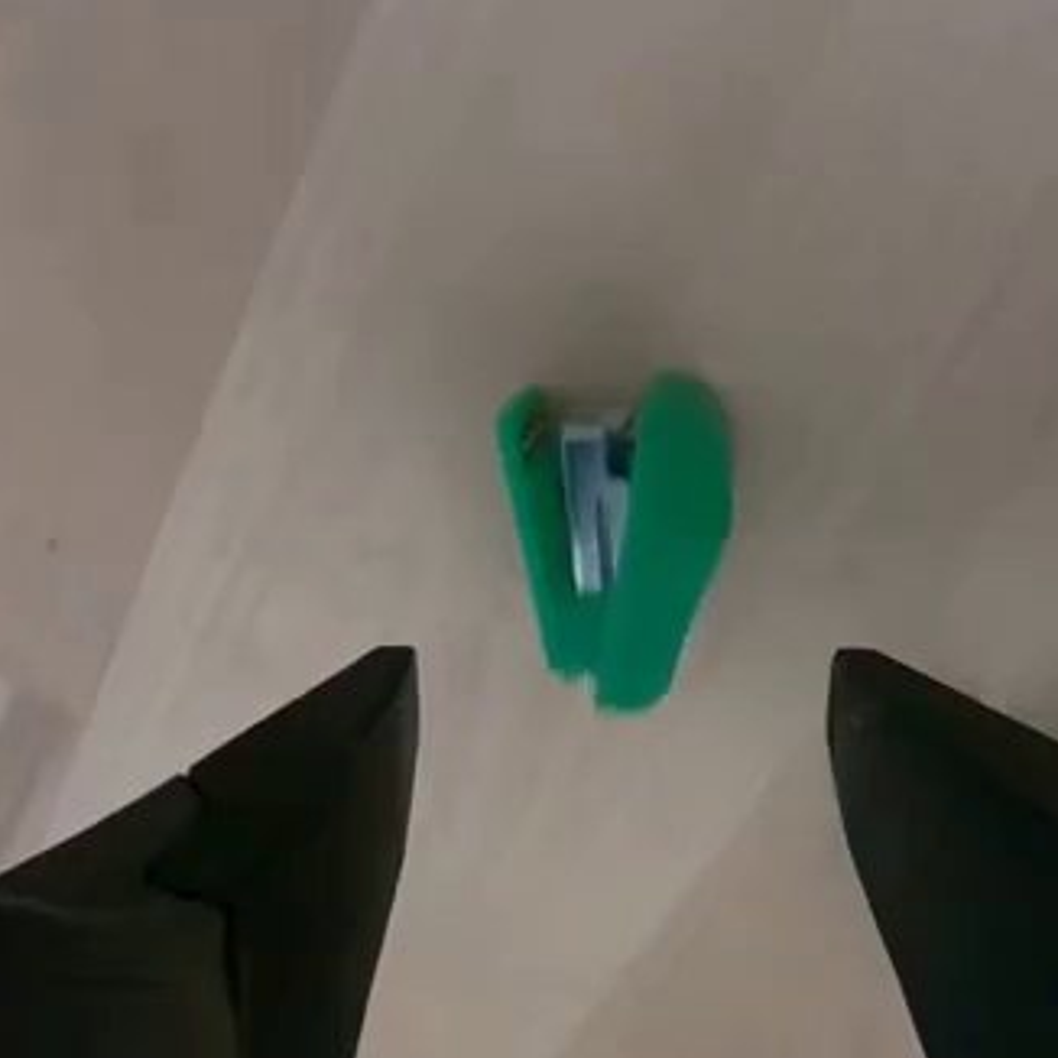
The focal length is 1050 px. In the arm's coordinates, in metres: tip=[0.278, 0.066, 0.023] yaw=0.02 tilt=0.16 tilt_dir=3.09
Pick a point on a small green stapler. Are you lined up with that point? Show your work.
Small green stapler: at (618, 533)
Going straight down, the gripper lands at: (636, 594)
Offset right in the image ≈ -0.003 m
Offset up in the image ≈ 0.007 m
Image right, in the arm's axes = (cos(yaw), sin(yaw)) = (cos(0.02), sin(0.02)) = (1.000, 0.020)
Image up, in the arm's axes = (-sin(yaw), cos(yaw)) = (-0.020, 1.000)
Move = offset right × image right + offset up × image up = -0.003 × (1.000, 0.020) + 0.007 × (-0.020, 1.000) = (-0.003, 0.007) m
New position = tip + move = (0.278, 0.066) + (-0.003, 0.007) = (0.275, 0.073) m
Length of the move = √((-0.003)² + 0.007²) = 0.008 m
Lined up (within 0.02 m)? 0.008 < 0.02, so yes
